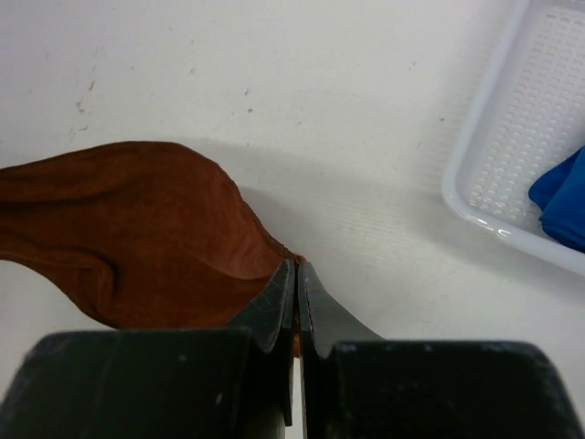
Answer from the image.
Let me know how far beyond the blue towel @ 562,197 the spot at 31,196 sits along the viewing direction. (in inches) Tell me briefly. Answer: by 3.7 inches
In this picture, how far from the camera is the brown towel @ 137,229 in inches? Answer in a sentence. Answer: It's 18.1 inches away.
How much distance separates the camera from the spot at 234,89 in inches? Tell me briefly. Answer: Estimated at 19.4 inches.
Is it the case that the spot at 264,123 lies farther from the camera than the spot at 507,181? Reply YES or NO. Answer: YES
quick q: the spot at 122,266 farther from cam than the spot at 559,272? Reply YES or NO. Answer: YES
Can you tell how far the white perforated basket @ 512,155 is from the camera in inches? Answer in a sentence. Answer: It's 16.4 inches away.
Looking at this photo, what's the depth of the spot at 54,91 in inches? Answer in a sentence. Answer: The camera is 21.3 inches from the spot at 54,91.
